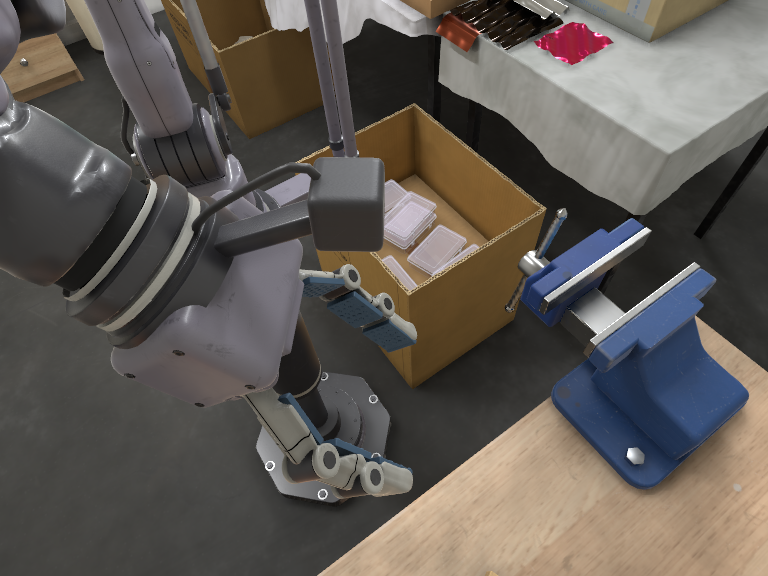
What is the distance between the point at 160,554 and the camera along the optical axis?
1.283 metres

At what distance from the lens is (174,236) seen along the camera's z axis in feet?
0.574

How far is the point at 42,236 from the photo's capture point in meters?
0.155

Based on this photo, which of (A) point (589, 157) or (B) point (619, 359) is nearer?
(B) point (619, 359)

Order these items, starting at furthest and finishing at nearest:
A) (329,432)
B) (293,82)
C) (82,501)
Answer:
(293,82)
(82,501)
(329,432)

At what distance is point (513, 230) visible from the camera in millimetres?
1154

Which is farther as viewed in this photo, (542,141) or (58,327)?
(58,327)

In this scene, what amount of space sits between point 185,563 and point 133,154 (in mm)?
1127

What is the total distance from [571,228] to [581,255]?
140.2 centimetres

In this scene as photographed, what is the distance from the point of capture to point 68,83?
2.511 metres

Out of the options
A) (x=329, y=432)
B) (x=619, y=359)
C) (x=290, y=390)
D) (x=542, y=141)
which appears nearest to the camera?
(x=619, y=359)

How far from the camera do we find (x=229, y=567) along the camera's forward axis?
125.7 centimetres

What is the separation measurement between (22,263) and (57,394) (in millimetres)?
1694

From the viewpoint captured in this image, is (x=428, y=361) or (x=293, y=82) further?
(x=293, y=82)

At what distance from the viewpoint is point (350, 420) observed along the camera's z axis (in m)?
1.337

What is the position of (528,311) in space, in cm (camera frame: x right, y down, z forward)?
(46.6, 7.6, 161.7)

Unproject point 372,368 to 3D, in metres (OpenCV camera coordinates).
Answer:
(-0.035, 0.247, 1.539)

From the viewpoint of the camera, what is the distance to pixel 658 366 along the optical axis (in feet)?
1.510

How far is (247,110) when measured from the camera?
208.9cm

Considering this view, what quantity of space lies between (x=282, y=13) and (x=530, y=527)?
1763 mm

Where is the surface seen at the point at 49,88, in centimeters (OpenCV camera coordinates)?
(-165.3, -98.6, 247.8)

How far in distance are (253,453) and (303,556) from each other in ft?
1.009

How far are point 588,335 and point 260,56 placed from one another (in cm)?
186.2
